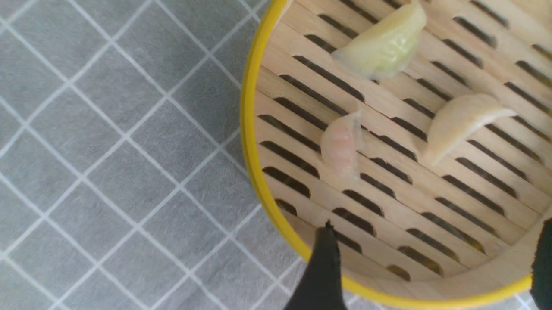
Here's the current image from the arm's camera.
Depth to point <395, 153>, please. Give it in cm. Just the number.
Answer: 24.7
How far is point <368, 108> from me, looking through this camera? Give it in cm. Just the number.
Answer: 24.3
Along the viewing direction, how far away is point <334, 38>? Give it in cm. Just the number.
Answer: 23.9
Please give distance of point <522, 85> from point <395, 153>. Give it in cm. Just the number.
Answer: 8.7
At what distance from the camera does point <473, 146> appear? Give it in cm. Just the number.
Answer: 24.7
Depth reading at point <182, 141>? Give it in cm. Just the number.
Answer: 26.4
